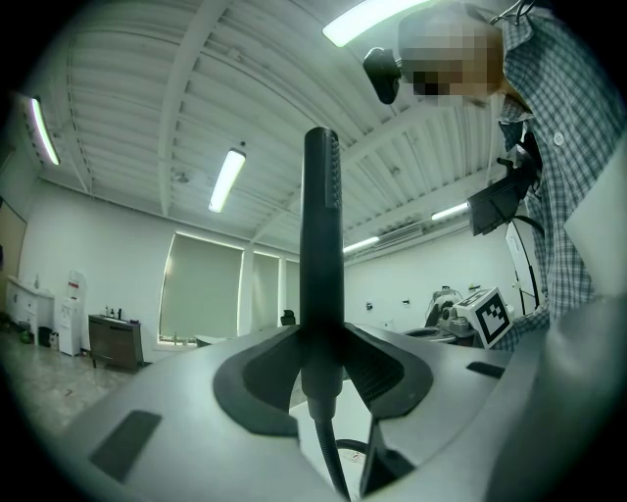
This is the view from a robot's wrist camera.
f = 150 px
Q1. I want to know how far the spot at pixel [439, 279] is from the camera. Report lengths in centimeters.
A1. I'd estimate 320.5 cm.

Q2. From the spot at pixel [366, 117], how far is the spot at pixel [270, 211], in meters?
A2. Roughly 2.292 m in a straight line.

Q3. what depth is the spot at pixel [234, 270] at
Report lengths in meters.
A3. It's about 3.305 m away.

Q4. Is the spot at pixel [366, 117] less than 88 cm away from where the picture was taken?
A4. No

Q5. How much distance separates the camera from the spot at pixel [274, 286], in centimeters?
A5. It's about 387.4 cm away.

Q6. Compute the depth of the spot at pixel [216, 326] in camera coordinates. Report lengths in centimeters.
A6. About 258.7 cm.

